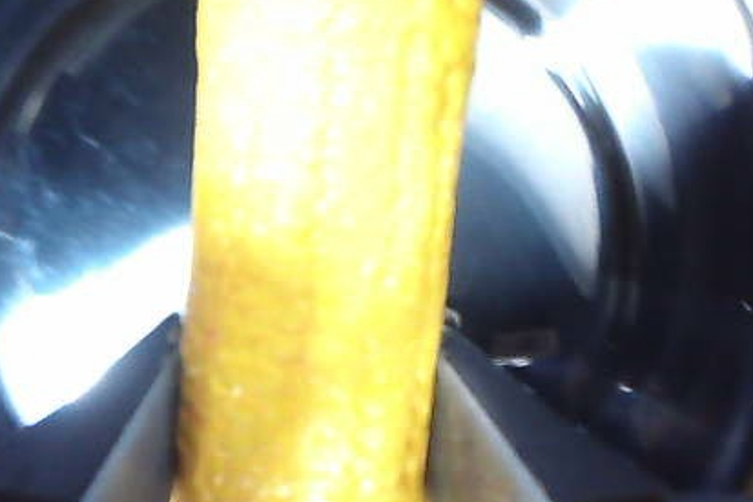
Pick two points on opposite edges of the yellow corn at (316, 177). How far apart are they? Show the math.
Real size ≈ 3.2 cm
Edges: (193, 171), (456, 184)
Size in the image = sqrt((456 - 193)^2 + (184 - 171)^2) = 263 px
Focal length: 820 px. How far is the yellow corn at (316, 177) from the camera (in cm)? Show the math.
Depth = focal length * real size / size in the image = 820 * 3.2 / 263 = 10.0 cm
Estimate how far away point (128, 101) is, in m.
0.17
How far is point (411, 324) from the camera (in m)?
0.10
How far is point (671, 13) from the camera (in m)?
0.15
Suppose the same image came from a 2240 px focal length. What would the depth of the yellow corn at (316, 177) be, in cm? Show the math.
Depth = focal length * real size / size in the image = 2240 * 3.2 / 263 = 27.3 cm
